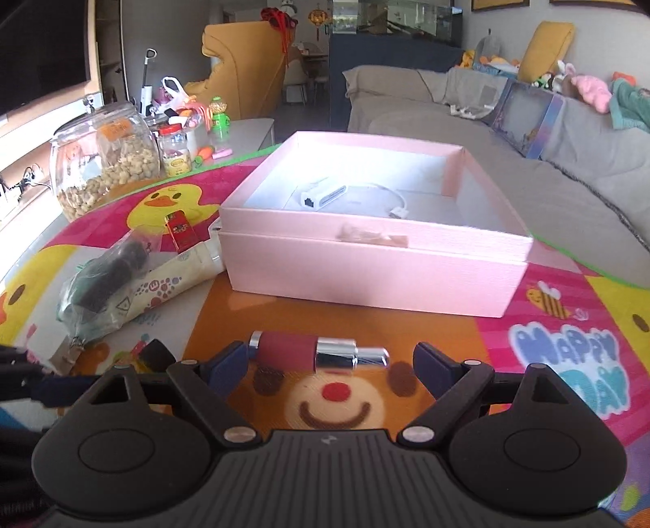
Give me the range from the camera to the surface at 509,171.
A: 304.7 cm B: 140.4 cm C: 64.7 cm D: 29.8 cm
C

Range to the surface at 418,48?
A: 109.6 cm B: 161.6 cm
B

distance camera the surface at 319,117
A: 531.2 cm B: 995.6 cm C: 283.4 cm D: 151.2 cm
C

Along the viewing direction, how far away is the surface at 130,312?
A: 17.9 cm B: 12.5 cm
A

